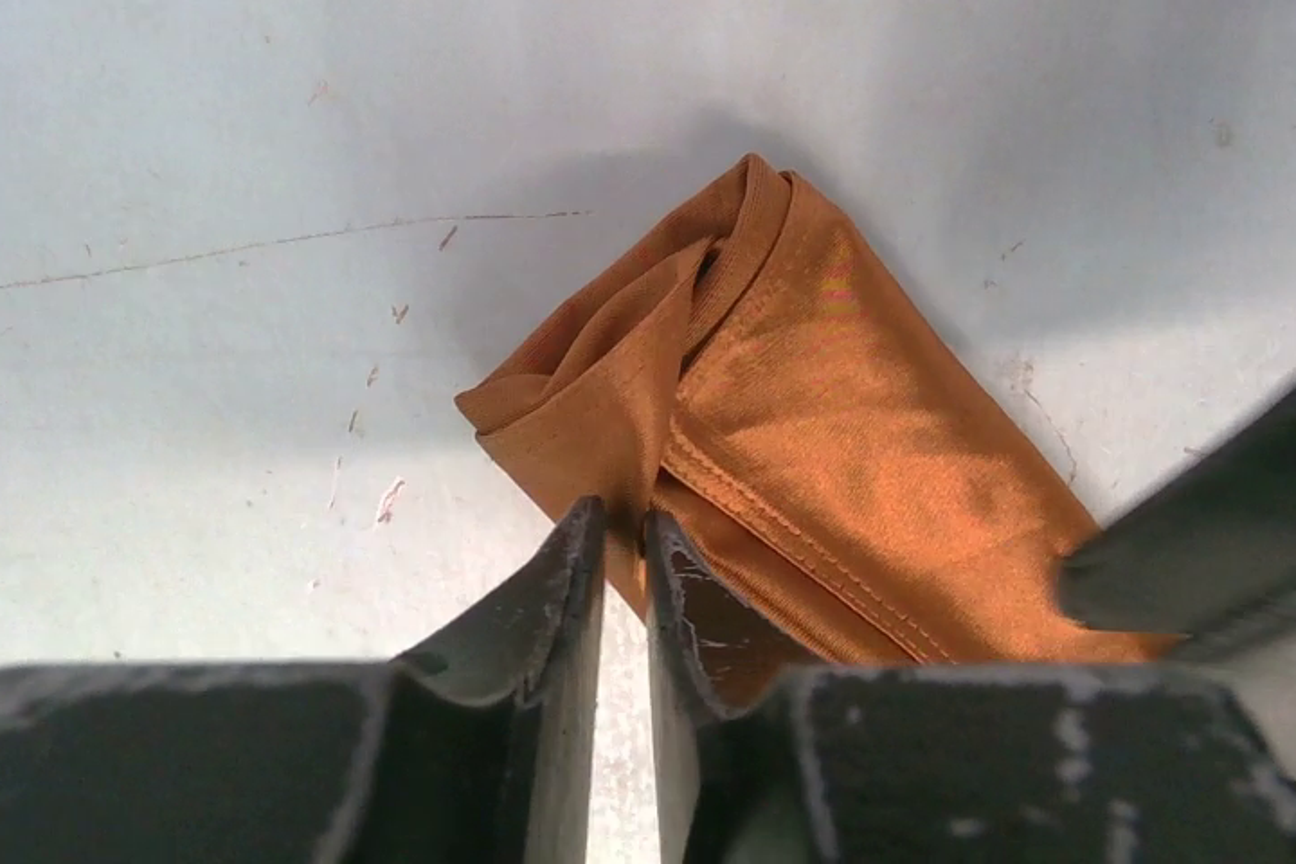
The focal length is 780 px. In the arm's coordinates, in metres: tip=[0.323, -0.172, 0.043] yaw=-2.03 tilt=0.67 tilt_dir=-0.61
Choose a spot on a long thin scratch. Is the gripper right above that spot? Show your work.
Long thin scratch: pixel (564, 215)
Spot straight below the gripper: (618, 520)
Offset right in the picture ≈ -0.008 m
Offset up in the picture ≈ 0.060 m
Picture right, in the arm's axes = (cos(yaw), sin(yaw)) = (cos(-2.03), sin(-2.03)) = (-0.443, -0.896)
Picture up, in the arm's axes = (-sin(yaw), cos(yaw)) = (0.896, -0.443)
Move = offset right × picture right + offset up × picture up = -0.008 × (-0.443, -0.896) + 0.060 × (0.896, -0.443) = (0.057, -0.019) m
New position = tip + move = (0.323, -0.172) + (0.057, -0.019) = (0.380, -0.191) m
Distance to move = √(0.057² + (-0.019)²) = 0.060 m
Lined up (within 0.02 m)? 0.060 ≥ 0.02, so no
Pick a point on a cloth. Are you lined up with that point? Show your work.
Cloth: pixel (738, 391)
Spot straight below the gripper: (618, 520)
Offset right in the picture ≈ 0.028 m
Offset up in the picture ≈ 0.023 m
Picture right, in the arm's axes = (cos(yaw), sin(yaw)) = (cos(-2.03), sin(-2.03)) = (-0.443, -0.896)
Picture up, in the arm's axes = (-sin(yaw), cos(yaw)) = (0.896, -0.443)
Move = offset right × picture right + offset up × picture up = 0.028 × (-0.443, -0.896) + 0.023 × (0.896, -0.443) = (0.008, -0.035) m
New position = tip + move = (0.323, -0.172) + (0.008, -0.035) = (0.331, -0.207) m
Distance to move = √(0.008² + (-0.035)²) = 0.036 m
Lined up (within 0.02 m)? 0.036 ≥ 0.02, so no
